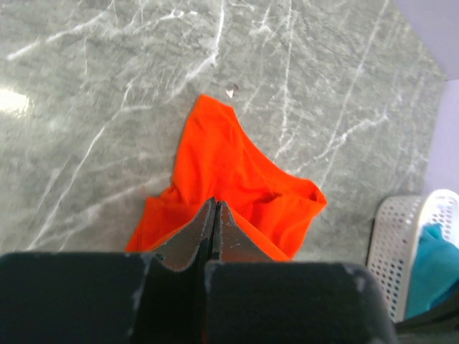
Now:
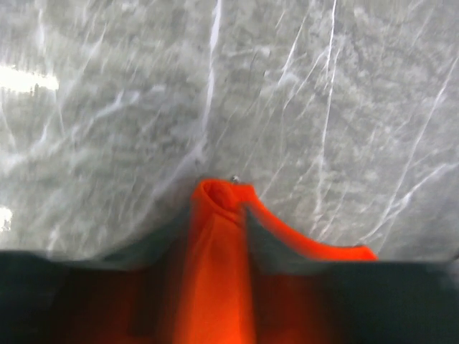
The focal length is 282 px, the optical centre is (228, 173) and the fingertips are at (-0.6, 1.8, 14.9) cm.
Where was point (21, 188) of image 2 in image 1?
[116, 49]
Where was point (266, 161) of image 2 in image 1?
[252, 78]
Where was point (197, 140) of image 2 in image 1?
[213, 51]
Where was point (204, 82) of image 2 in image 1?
[218, 17]
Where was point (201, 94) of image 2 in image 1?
[216, 23]
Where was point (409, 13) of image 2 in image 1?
[335, 9]
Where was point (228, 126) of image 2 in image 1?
[230, 48]
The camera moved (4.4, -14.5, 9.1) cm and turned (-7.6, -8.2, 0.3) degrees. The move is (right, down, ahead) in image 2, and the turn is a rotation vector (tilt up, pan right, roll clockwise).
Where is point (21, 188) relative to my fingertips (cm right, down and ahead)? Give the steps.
In image 1: (116, 49)
Lens distortion: small
Corrected for the turn = (116, 49) rotated by (7.6, 8.2, -0.3) degrees = (154, 9)
Disparity in y = 9 - 188 = -179 px
Pixels from centre = 9 - 173 = -164 px
Depth = (focal length × move down - pixels from centre × move ahead) / disparity = (282 × (-14.5) - (-164) × 9.1) / (-179) = (-4089 - (-1492.4)) / (-179) = -2596.6 / (-179) = 14.5 cm
Right of the camera ≈ -10.8 cm
Down from the camera ≈ 0.7 cm
Offset = (right, down, depth) - fingertips = (-10.8, 0.7, 14.5) - (-0.6, 1.8, 14.9) = (-10.2, -1.1, -0.4) cm
If I closed now, would that point be between the fingertips? no
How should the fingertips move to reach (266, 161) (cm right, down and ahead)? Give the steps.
In image 1: (252, 78)
Lens distortion: small
Corrected for the turn = (252, 78) rotated by (7.6, 8.2, -0.3) degrees = (295, 31)
Disparity in y = 31 - 161 = -130 px
Pixels from centre = 31 - 173 = -142 px
Depth = (focal length × move down - pixels from centre × move ahead) / disparity = (282 × (-14.5) - (-142) × 9.1) / (-130) = (-4089 - (-1292.2)) / (-130) = -2796.8 / (-130) = 21.5 cm
Right of the camera = (x - centre x) × depth / focal length = (266 - 228) × 21.5 / 282 = 2.9 cm
Down from the camera = (y - centre y) × depth / focal length = (161 - 173) × 21.5 / 282 = -0.9 cm
Offset = (right, down, depth) - fingertips = (2.9, -0.9, 21.5) - (-0.6, 1.8, 14.9) = (3.5, -2.7, 6.6) cm
If I closed now, would that point be between the fingertips? no
